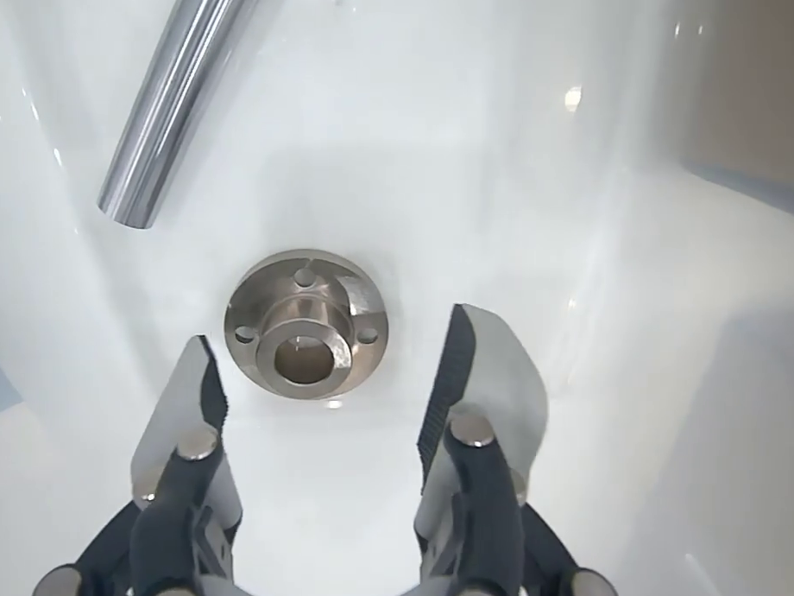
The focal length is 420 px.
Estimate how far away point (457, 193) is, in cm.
14.1
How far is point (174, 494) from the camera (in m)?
0.08
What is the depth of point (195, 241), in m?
0.15
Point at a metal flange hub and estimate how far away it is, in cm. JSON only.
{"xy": [305, 334], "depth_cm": 14.1}
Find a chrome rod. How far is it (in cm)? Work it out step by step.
Position in the image: (193, 44)
Endpoints: (167, 19), (225, 46)
Size in pixels = √((225 − 167)² + (46 − 19)²) = 64 px
Actual size ≈ 1.7 cm
Depth = focal length × actual size ÷ size in pixels = 420 × 1.7 ÷ 64 = 11.2 cm
